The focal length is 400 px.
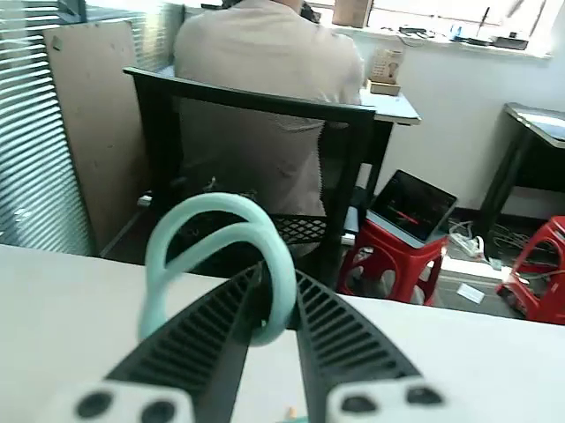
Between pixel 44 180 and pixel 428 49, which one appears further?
pixel 428 49

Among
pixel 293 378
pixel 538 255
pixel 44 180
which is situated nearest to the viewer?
pixel 293 378

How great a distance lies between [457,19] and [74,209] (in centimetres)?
205.5

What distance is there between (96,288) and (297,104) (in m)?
0.484

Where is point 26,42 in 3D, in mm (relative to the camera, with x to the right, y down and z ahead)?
(-677, -433, 1014)

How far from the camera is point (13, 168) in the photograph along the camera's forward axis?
1040 millimetres

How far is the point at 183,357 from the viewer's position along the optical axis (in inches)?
3.50

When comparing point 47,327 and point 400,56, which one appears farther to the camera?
point 400,56

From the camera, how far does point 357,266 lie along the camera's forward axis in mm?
1696

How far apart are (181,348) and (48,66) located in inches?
49.95

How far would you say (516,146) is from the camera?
84.02 inches

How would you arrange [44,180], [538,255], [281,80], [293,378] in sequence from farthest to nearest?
[538,255] → [44,180] → [281,80] → [293,378]

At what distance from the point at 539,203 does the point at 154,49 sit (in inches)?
88.93

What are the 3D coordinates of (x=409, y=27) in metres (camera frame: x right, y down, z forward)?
(0.633, -0.992, 2.150)

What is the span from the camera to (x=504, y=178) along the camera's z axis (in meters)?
2.205

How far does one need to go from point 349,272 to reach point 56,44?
1.266 metres

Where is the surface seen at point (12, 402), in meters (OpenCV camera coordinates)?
(-0.296, 0.203, 0.419)

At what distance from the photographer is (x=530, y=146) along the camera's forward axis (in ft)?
6.858

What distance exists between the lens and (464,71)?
2145 mm

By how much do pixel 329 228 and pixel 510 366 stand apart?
536 mm

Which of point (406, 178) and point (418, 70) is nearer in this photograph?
point (406, 178)

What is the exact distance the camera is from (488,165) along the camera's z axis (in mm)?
2363

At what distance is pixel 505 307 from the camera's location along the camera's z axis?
181.9 cm
